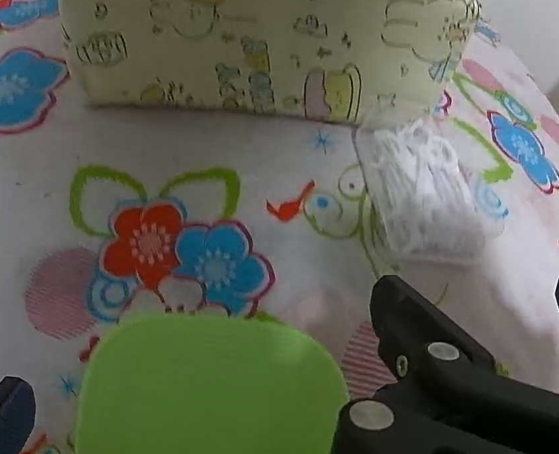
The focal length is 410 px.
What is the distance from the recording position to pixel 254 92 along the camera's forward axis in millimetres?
197

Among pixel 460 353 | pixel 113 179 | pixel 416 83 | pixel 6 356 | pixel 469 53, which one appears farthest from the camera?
pixel 469 53

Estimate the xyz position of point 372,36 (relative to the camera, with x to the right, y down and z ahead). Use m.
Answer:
(0.047, -0.089, 0.174)

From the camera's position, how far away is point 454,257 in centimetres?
18.4

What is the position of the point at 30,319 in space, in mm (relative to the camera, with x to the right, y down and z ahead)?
(-89, 33, 126)

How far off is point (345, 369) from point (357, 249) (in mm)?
55

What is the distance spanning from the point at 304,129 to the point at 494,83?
0.254m

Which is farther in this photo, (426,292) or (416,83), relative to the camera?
(416,83)

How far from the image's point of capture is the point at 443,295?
7.06 inches

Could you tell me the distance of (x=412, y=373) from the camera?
2.99 inches

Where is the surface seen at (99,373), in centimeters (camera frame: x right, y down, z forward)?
(-5.7, 4.7, 11.6)

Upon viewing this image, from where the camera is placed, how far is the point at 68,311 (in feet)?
0.434

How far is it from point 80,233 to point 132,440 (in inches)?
3.37

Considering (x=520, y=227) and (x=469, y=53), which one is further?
(x=469, y=53)

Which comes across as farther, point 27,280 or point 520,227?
point 520,227

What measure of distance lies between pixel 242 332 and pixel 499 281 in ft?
0.473

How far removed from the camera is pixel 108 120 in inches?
7.51

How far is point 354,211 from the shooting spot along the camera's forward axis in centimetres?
19.4

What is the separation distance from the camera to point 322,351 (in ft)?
0.464

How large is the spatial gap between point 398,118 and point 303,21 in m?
0.084

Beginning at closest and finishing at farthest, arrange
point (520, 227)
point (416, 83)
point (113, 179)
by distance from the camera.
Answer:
point (113, 179) < point (416, 83) < point (520, 227)

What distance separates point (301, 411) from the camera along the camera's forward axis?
12.6cm

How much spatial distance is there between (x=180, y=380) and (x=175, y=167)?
3.91 inches
